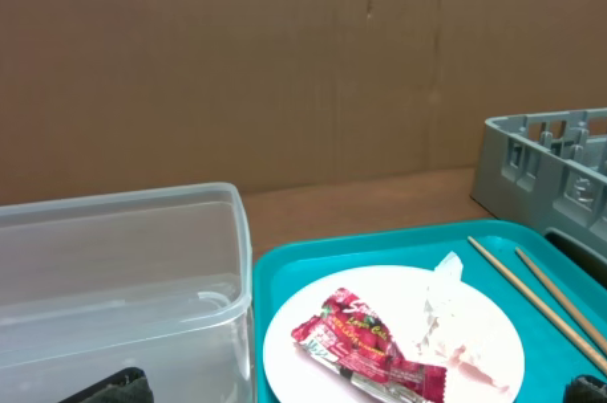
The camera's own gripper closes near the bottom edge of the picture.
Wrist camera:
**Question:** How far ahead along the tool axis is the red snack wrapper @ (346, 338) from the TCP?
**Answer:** About 18.5 cm.

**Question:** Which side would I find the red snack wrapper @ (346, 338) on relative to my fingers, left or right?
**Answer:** Left.

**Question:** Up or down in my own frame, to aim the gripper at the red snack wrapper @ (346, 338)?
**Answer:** Down.

